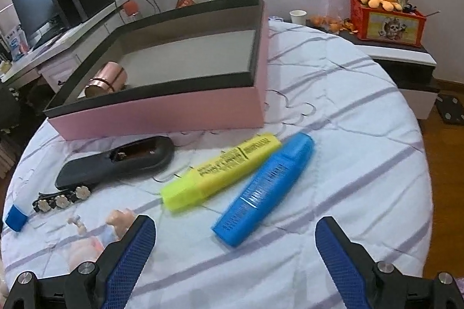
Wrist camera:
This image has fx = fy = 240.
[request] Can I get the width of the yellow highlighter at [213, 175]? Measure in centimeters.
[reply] 2.5 centimeters.
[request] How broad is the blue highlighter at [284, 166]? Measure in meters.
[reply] 0.025 meters.
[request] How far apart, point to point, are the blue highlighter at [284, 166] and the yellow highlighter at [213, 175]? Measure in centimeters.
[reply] 5.3 centimeters.
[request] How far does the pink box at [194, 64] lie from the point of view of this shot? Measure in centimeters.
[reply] 30.8 centimeters.
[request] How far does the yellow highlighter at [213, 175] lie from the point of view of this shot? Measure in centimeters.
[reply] 17.9 centimeters.
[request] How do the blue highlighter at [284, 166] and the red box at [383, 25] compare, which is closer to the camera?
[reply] The blue highlighter.
